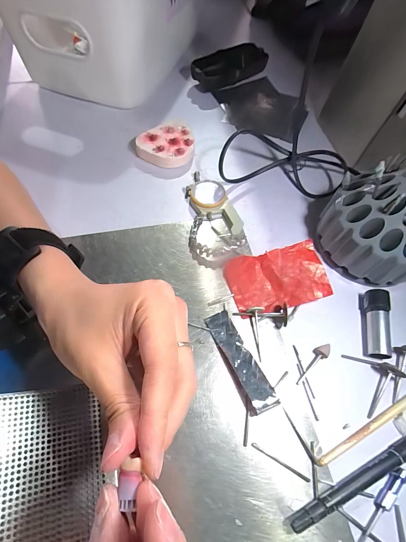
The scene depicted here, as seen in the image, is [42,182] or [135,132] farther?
[135,132]

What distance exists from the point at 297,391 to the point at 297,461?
49 millimetres

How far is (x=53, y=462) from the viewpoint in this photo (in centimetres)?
16.3

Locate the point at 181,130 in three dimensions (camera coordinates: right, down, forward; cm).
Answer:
(-3.0, -16.9, 34.6)

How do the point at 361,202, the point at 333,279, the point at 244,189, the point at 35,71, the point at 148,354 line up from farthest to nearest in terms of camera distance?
the point at 35,71, the point at 244,189, the point at 333,279, the point at 361,202, the point at 148,354

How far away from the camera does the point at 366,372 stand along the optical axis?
0.24 meters

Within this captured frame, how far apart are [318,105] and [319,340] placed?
33.5cm

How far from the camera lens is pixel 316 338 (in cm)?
24.7

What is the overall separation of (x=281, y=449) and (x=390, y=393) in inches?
4.07

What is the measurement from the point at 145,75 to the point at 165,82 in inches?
1.47

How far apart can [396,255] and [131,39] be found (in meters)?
0.36

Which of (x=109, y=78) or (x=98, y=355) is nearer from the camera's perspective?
(x=98, y=355)

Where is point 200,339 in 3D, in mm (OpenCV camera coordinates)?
(-4, 61, 232)

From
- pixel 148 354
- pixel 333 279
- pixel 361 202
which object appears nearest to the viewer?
pixel 148 354

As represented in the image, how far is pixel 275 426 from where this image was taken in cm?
20.5

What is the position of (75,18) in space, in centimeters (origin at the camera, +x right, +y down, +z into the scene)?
(-13.8, -26.4, 29.6)

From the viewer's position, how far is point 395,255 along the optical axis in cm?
23.9

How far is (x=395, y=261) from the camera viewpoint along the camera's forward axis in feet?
0.79

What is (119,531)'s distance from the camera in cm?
9.7

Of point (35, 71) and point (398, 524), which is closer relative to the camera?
point (398, 524)

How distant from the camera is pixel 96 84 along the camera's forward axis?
358 millimetres

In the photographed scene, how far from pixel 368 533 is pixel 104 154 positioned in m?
0.43

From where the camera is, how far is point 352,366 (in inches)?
9.34
